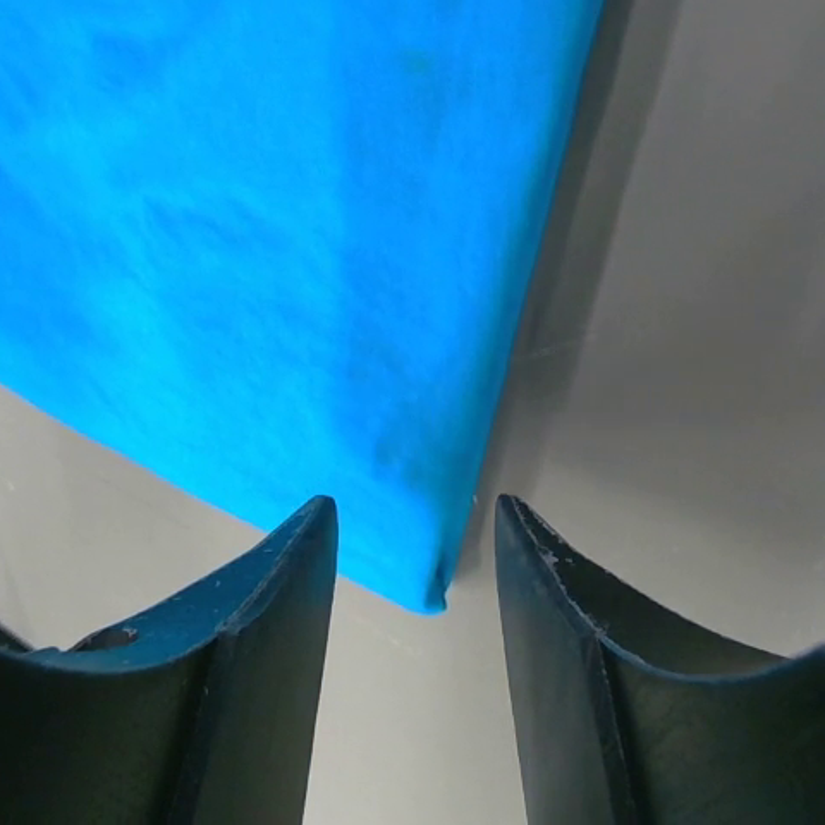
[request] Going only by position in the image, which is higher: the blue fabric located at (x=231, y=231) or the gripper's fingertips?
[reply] the blue fabric located at (x=231, y=231)
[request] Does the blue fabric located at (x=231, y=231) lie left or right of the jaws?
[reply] left
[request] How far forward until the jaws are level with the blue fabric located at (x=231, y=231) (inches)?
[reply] 2.1
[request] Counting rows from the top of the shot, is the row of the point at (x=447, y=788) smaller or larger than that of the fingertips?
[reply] larger
